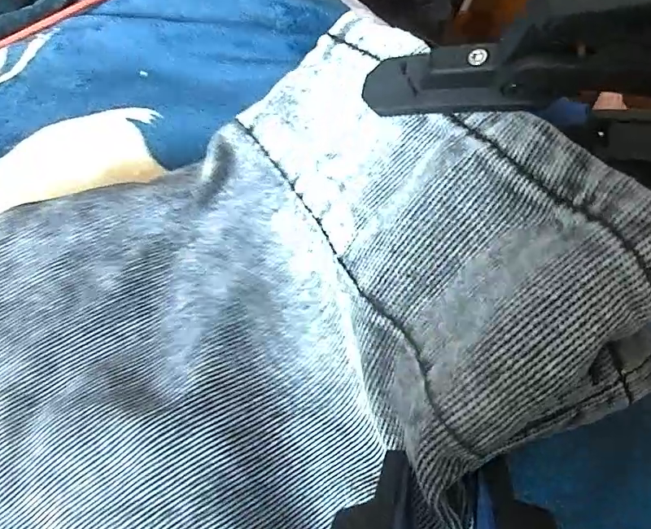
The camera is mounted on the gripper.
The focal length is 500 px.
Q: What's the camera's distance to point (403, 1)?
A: 0.613 m
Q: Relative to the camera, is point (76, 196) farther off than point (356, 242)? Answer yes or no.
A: Yes
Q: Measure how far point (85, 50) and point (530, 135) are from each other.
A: 0.231 m
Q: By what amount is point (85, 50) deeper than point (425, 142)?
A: 0.099 m
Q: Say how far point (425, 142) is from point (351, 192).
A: 0.026 m
